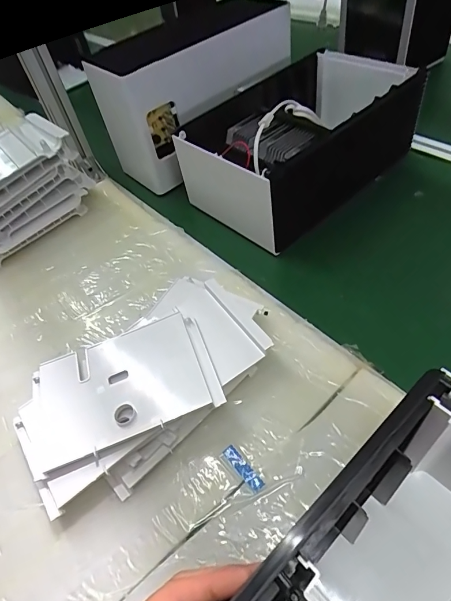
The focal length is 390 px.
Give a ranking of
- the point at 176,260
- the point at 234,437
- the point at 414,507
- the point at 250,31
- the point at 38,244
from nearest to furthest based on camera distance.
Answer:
the point at 414,507 < the point at 234,437 < the point at 176,260 < the point at 250,31 < the point at 38,244

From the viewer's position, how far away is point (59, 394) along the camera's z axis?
0.44 metres

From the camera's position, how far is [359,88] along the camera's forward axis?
27.65 inches

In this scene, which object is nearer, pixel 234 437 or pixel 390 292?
pixel 234 437

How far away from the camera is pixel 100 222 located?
68.6cm

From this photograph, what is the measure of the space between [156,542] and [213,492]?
0.211 ft

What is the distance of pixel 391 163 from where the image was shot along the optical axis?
2.107 feet

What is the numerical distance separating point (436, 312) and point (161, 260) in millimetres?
412

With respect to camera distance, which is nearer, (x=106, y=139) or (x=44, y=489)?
(x=44, y=489)

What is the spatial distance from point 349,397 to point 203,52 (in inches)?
20.92

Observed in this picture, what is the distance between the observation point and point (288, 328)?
46.0 cm

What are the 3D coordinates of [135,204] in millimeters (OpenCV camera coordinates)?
(-160, -171, 687)

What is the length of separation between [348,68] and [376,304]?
0.44m

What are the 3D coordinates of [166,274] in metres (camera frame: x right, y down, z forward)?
(-0.084, -0.037, 0.546)

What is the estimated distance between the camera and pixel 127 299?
21.14 inches

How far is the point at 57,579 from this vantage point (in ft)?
1.13

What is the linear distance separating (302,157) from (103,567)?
484 millimetres

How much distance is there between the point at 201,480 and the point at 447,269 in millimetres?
452

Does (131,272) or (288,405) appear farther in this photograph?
(131,272)

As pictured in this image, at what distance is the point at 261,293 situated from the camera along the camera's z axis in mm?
494

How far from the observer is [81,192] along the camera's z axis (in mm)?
671

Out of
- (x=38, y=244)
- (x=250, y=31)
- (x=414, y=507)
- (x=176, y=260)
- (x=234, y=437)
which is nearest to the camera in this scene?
(x=414, y=507)

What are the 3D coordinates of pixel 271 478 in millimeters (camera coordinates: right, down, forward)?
(44, 168, 363)
